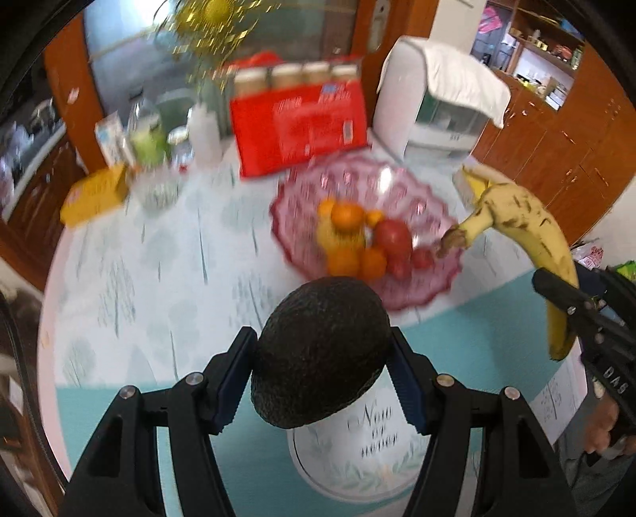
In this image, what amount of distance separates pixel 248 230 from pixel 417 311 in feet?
0.926

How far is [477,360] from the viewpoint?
0.967ft

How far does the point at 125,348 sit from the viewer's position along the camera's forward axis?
0.254m

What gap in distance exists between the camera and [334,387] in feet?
0.289

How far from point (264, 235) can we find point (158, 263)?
0.177m

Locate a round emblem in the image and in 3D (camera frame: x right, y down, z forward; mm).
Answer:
(358, 449), at (50, 214, 230)

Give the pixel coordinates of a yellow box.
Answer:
(97, 195)

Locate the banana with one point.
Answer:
(529, 235)

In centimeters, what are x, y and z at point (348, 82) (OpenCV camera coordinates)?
(6.2, -36.7, 37.3)

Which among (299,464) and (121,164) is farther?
(121,164)

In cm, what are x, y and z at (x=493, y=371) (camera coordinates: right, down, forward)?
(28.0, 16.0, 28.6)

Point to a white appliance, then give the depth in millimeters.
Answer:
[433, 103], 360 millimeters

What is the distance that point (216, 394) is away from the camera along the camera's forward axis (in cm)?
6.8

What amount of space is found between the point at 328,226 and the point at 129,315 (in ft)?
1.034

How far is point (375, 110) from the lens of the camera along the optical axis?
1.592ft

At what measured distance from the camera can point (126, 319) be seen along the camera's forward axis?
0.273m

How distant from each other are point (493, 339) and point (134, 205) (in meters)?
0.704

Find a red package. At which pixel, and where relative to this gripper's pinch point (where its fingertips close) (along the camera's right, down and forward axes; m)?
(302, 127), offset (-0.024, -0.288, 0.254)

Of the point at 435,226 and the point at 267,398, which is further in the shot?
the point at 435,226

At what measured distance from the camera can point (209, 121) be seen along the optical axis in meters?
0.371

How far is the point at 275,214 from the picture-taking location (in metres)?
0.301

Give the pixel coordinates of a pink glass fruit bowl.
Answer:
[413, 199]

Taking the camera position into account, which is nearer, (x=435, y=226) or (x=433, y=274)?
(x=433, y=274)
